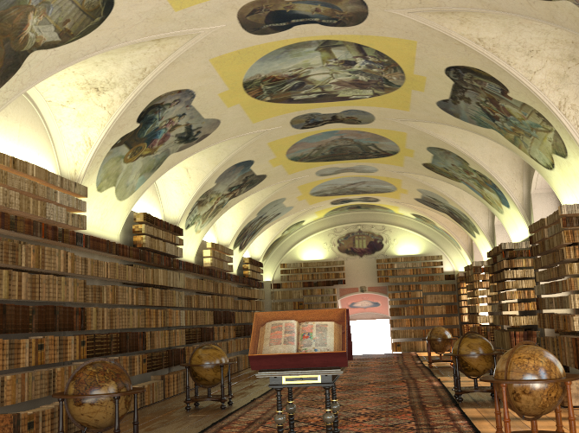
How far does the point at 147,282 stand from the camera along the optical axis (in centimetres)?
2003

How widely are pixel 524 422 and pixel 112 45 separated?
9.51 metres

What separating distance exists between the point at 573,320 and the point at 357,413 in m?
4.47

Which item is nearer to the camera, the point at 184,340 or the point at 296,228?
the point at 184,340

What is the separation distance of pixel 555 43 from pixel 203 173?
12108 millimetres

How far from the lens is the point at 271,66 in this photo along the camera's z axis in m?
17.0

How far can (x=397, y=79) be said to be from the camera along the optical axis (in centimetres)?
1788

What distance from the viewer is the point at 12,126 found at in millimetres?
14406

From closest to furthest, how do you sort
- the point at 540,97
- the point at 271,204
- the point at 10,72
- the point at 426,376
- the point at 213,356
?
the point at 10,72 < the point at 540,97 < the point at 213,356 < the point at 426,376 < the point at 271,204

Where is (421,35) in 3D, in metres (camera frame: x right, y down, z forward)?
(2.55, -3.51, 14.79)

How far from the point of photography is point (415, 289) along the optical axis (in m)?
39.6

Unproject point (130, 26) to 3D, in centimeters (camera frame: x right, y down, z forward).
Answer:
(-272, -325, 1298)

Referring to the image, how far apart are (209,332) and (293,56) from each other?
42.7 ft

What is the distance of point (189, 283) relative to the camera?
24250 millimetres

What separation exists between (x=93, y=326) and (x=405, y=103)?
948 cm

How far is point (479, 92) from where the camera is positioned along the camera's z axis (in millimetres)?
16807

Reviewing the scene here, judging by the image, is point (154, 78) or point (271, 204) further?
point (271, 204)

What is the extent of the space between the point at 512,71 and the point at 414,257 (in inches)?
1008

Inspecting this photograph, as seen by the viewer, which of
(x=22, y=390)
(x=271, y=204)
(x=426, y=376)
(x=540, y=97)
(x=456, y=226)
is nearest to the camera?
(x=22, y=390)

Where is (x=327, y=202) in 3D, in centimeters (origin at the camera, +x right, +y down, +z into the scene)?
(184, -68, 3707)

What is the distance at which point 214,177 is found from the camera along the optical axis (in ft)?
78.4

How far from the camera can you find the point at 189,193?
23.8m

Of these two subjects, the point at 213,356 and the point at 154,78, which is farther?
the point at 213,356
